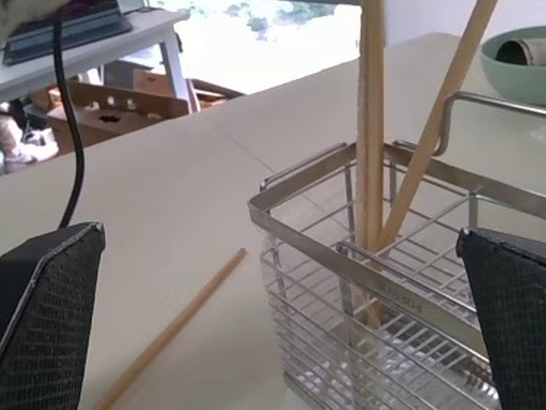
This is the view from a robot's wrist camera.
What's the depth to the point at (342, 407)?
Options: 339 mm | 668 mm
339 mm
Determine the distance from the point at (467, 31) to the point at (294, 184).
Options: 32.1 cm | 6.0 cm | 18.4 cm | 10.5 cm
10.5 cm
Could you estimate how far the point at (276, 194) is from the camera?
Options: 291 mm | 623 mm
291 mm
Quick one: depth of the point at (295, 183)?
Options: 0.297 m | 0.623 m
0.297 m
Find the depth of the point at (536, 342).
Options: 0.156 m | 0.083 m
0.083 m
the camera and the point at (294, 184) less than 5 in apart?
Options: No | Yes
No
